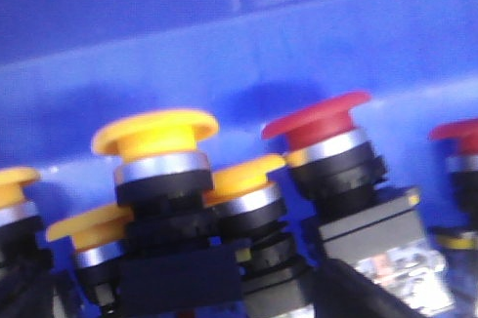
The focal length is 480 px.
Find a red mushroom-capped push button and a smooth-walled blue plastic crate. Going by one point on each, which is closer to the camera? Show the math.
Red mushroom-capped push button: pixel (326, 119), depth ≈ 14.8 cm
Smooth-walled blue plastic crate: pixel (16, 62), depth ≈ 17.9 cm
Depths: 14.8 < 17.9
Closer: red mushroom-capped push button
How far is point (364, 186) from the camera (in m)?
0.15
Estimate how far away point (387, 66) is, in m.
0.18
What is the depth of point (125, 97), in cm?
18.0
